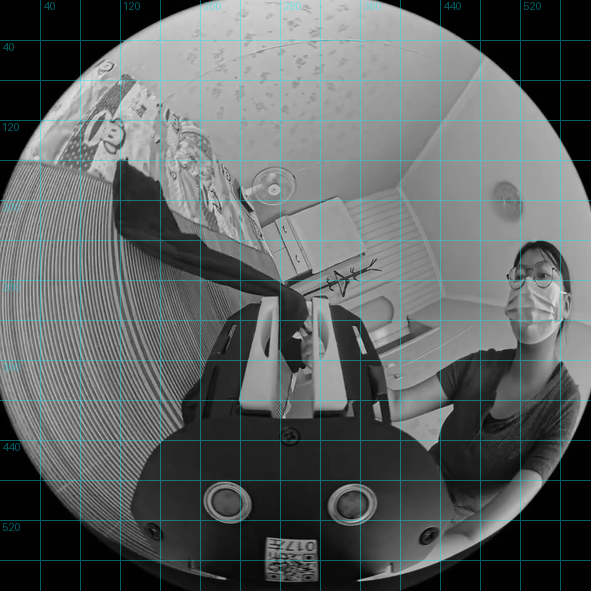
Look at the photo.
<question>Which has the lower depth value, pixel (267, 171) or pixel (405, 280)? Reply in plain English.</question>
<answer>That's pixel (267, 171).</answer>
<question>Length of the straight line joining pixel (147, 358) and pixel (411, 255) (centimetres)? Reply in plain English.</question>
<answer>Looks like 358 centimetres.</answer>
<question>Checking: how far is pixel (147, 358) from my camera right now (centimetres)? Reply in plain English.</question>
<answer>About 24 centimetres from the camera.</answer>
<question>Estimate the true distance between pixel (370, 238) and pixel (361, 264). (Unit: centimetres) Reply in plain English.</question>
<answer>About 50 centimetres, straight-line.</answer>
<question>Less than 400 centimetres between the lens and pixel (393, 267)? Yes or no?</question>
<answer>Yes.</answer>
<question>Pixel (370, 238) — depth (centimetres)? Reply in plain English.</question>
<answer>Approximately 275 centimetres.</answer>
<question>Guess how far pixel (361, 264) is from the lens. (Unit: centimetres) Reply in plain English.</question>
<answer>It's roughly 282 centimetres from the lens.</answer>
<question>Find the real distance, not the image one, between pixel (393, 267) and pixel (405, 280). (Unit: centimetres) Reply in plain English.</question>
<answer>The distance is about 35 centimetres.</answer>
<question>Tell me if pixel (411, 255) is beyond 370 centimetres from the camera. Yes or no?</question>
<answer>No.</answer>
